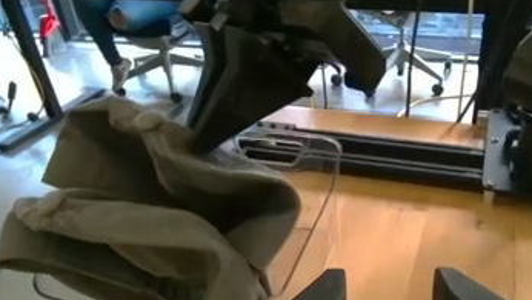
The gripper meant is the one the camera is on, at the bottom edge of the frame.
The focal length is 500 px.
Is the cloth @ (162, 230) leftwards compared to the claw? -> Yep
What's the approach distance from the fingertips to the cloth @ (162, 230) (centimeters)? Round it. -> 18
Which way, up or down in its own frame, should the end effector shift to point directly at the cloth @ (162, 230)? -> down
